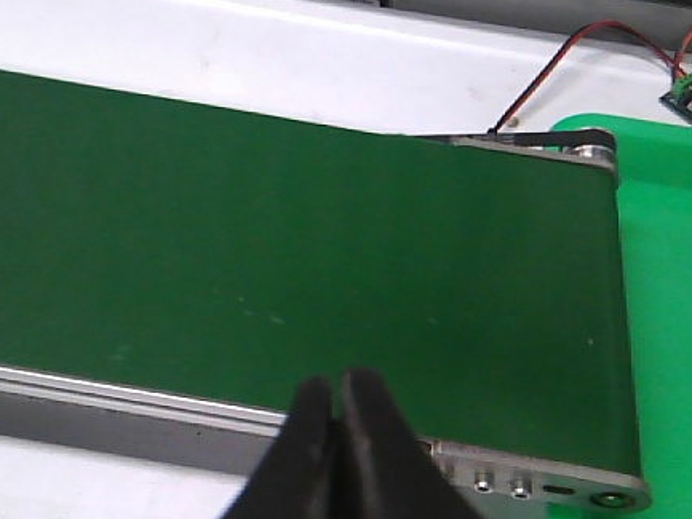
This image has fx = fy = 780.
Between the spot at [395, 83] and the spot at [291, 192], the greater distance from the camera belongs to the spot at [395, 83].
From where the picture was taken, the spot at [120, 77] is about 468 millimetres away.
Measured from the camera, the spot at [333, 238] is 335 millimetres away.
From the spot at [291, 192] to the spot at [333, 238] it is 30 millimetres.
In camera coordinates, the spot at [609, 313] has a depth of 327 millimetres.
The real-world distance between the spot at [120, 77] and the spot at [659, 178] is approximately 321 millimetres.
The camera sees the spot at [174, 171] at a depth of 347 millimetres.
